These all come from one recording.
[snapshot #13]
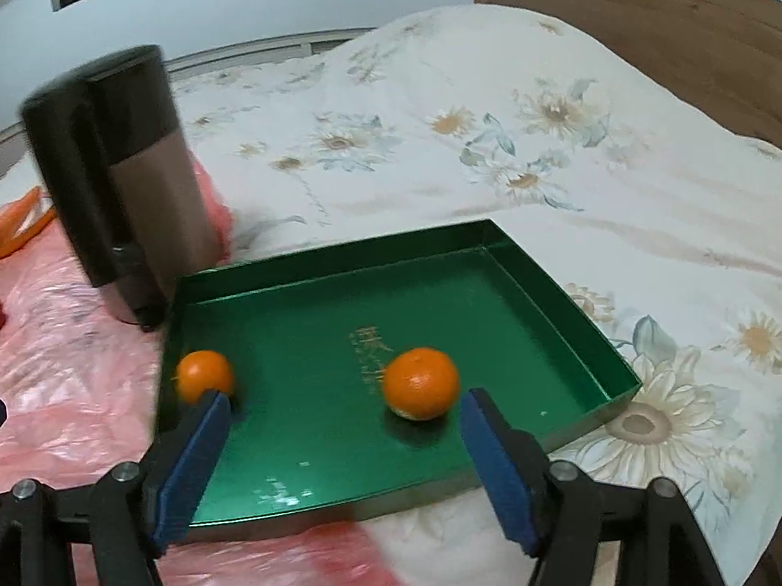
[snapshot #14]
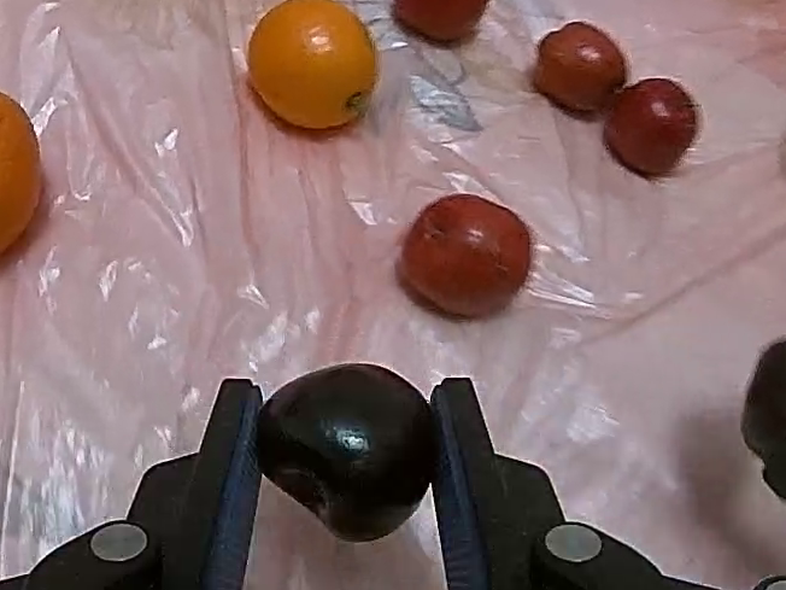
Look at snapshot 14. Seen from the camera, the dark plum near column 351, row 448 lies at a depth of four inches.
